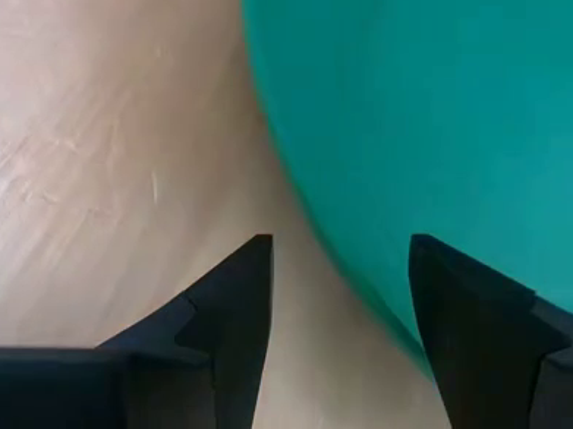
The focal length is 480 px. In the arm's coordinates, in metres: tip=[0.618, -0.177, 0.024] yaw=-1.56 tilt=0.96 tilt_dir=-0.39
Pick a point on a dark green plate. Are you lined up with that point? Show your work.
Dark green plate: at (512, 92)
Spot straight below the gripper: (294, 277)
Error right in the picture ~ 0.078 m
Error up in the picture ~ 0.072 m
Picture right, in the arm's axes = (cos(yaw), sin(yaw)) = (cos(-1.56), sin(-1.56)) = (0.011, -1.000)
Picture up, in the arm's axes = (-sin(yaw), cos(yaw)) = (1.000, 0.011)
Move = error right * picture right + error up * picture up = 0.078 * (0.011, -1.000) + 0.072 * (1.000, 0.011) = (0.073, -0.077) m
Target = tip + move = (0.618, -0.177) + (0.073, -0.077) = (0.691, -0.254) m
Distance to move = sqrt(0.073**2 + (-0.077)**2) = 0.106 m
Lined up (within 0.02 m)? 0.106 >= 0.02, so no
